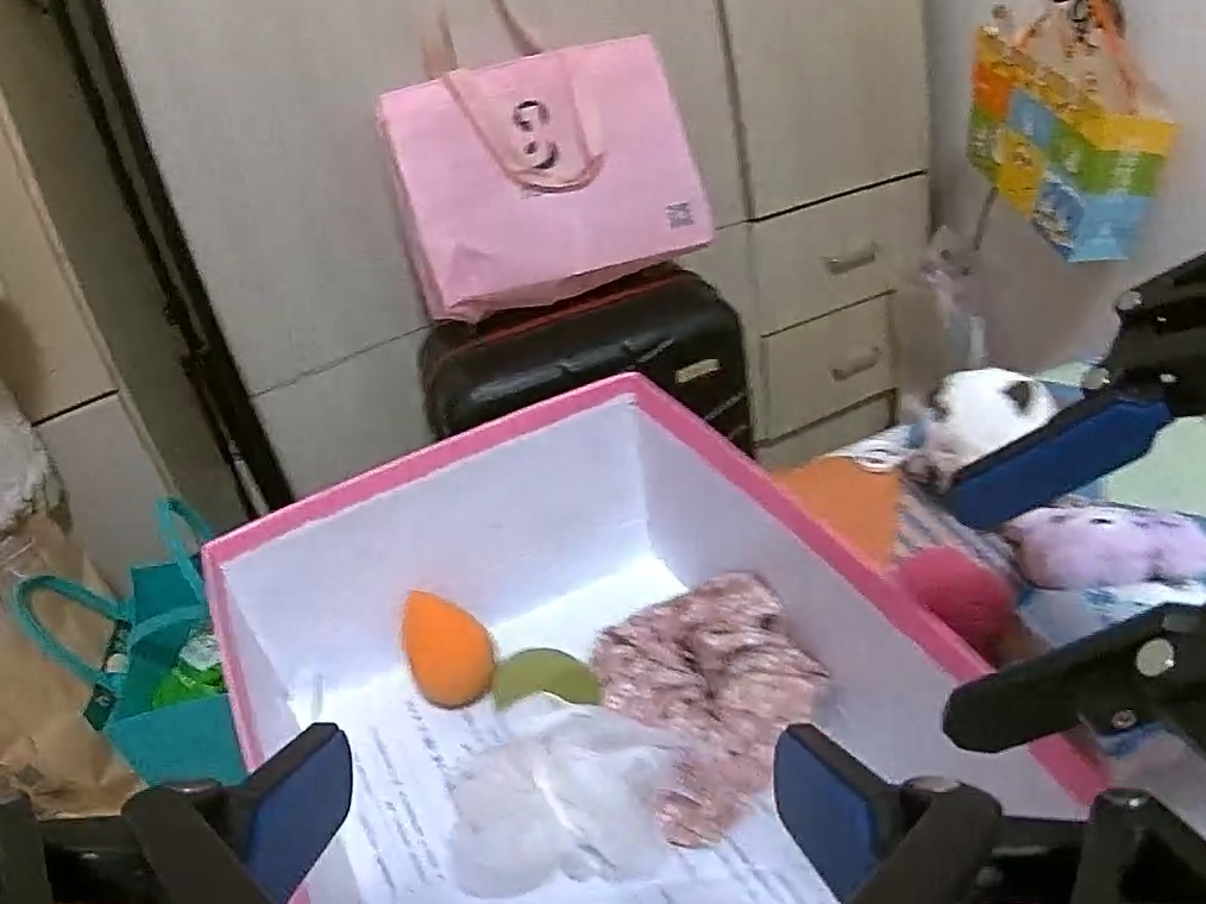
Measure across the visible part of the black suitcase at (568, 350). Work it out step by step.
Real size: about 36.9 cm
Edges: (423, 344), (745, 359)
Size in the image = sqrt((745 - 423)^2 + (359 - 344)^2) = 322 px
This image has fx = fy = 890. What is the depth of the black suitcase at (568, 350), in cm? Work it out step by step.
Distance from the camera = focal length * real size / size in the image = 890 * 36.9 / 322 = 102.0 cm
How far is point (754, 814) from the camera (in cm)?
33.1
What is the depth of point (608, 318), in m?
0.953
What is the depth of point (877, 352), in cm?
137.8
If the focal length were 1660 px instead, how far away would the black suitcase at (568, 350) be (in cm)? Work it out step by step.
Distance from the camera = focal length * real size / size in the image = 1660 * 36.9 / 322 = 190.2 cm
